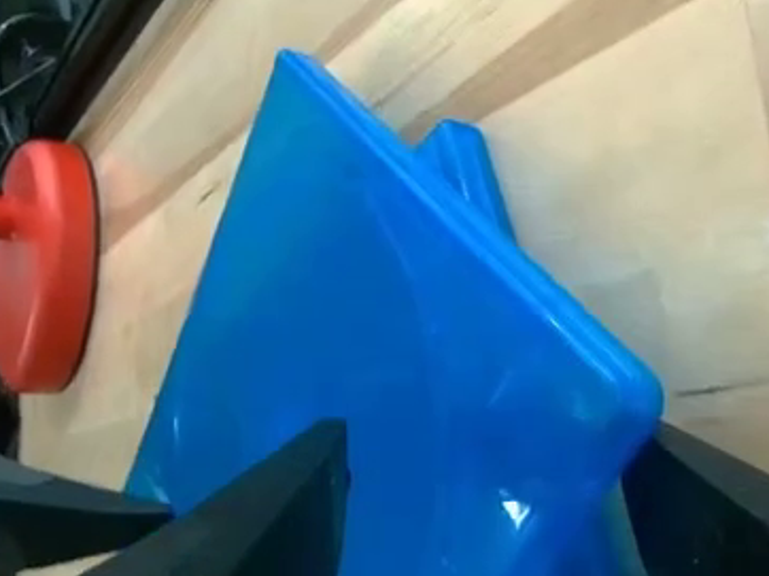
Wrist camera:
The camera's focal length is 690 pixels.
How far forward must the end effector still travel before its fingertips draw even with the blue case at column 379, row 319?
2.5cm
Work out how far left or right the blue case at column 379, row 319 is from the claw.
Left 2.0cm
